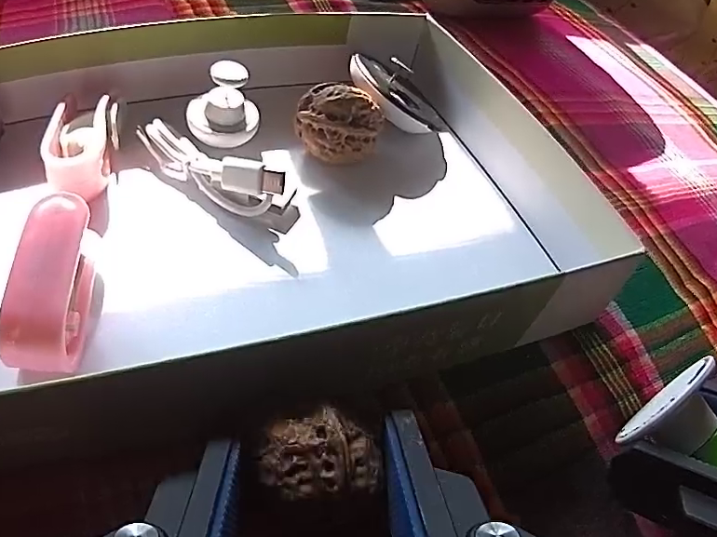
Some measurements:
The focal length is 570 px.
Were the pink tape dispenser swapped with the walnut, would the pink tape dispenser move toward the left side of the frame?
=> No
From the viewpoint of someone looking out from the camera, is the pink tape dispenser on their left or right?
=> Left
